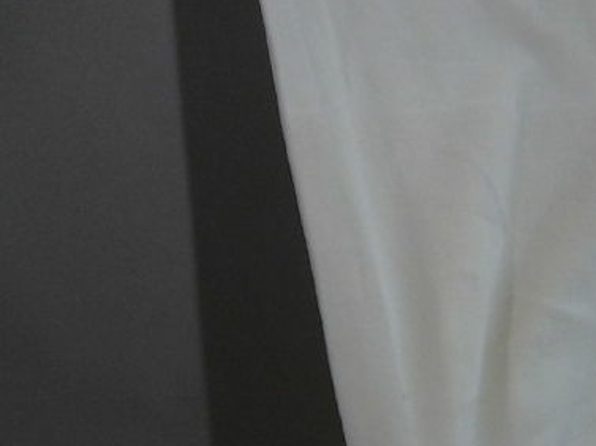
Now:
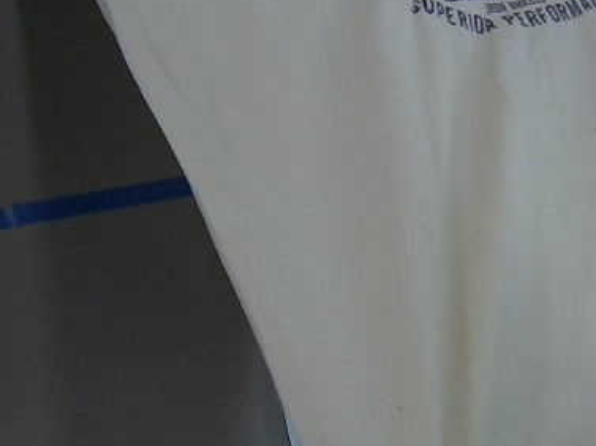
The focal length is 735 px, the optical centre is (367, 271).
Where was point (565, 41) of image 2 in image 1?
out of view
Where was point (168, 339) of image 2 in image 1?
out of view
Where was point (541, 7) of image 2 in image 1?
out of view
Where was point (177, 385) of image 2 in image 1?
out of view
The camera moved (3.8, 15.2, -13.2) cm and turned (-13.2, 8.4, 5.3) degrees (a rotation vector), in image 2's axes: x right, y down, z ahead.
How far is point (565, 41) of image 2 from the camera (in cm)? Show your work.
Same point in image 1: out of view, so can't triangulate
Depth ≈ 37.6 cm
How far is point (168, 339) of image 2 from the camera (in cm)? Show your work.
Same point in image 1: out of view, so can't triangulate
Depth ≈ 35.6 cm
